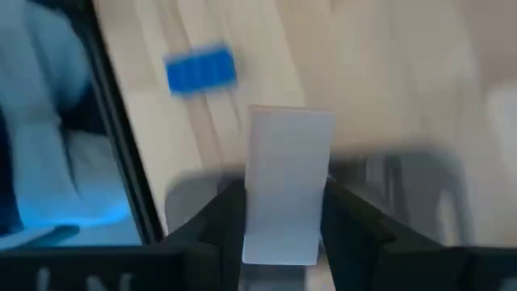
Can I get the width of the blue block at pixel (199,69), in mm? 38
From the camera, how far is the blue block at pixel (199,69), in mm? 250
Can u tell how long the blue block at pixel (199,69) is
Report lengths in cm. 6.8
